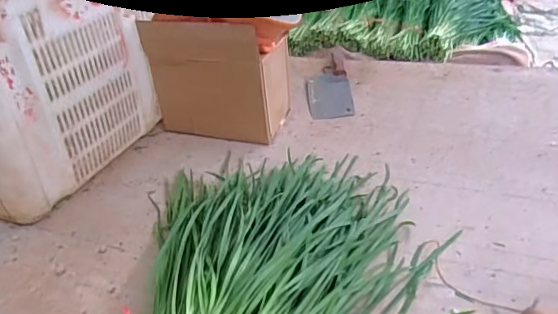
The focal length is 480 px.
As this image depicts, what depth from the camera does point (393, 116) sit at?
2.933 feet

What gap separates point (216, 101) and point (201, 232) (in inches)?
11.19

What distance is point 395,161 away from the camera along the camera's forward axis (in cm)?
77.4

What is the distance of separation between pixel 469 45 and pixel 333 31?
0.43 m

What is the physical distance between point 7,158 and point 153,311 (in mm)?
309

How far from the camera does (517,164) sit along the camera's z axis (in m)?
0.72

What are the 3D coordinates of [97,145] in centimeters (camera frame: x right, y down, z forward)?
(-30.3, -2.0, 79.6)

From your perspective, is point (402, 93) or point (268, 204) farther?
point (402, 93)

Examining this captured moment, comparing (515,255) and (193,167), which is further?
(193,167)

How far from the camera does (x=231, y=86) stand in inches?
31.92

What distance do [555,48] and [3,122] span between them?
1945 mm

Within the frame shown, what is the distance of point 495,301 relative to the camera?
537 mm

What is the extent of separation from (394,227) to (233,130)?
35.0cm

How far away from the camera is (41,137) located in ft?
2.26

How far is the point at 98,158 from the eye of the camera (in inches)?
31.83

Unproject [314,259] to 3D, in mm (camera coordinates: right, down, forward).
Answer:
(42, 121, 562)

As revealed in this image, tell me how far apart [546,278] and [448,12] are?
1.16m

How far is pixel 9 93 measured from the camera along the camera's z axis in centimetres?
63.0

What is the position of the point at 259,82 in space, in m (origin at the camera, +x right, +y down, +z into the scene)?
(-0.033, -0.123, 0.790)

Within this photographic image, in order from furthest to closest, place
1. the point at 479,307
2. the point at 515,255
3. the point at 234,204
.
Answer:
the point at 234,204
the point at 515,255
the point at 479,307

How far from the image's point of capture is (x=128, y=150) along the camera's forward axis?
89.2 cm

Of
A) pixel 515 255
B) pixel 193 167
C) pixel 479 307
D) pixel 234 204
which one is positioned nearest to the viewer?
pixel 479 307
